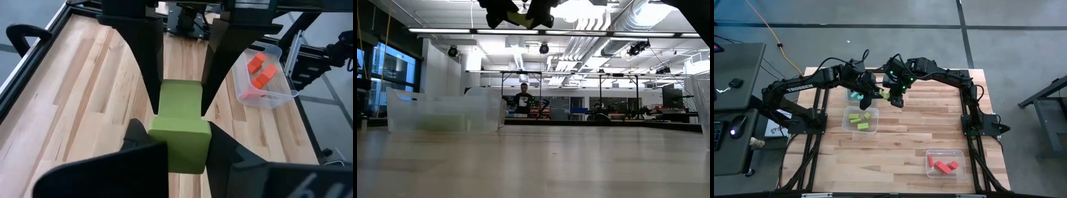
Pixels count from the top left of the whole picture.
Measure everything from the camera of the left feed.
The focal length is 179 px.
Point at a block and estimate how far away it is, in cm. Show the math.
Location: (179, 129)
Edge pixels: (150, 125), (209, 127)
Span in pixels = √((209 - 150)² + (127 - 125)²) = 59 px
Actual span ≈ 2.8 cm
Distance = focal length × actual span / span in pixels = 179 × 2.8 / 59 = 8.5 cm
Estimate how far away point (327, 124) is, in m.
1.733
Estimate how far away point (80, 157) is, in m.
0.347
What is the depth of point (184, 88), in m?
0.123
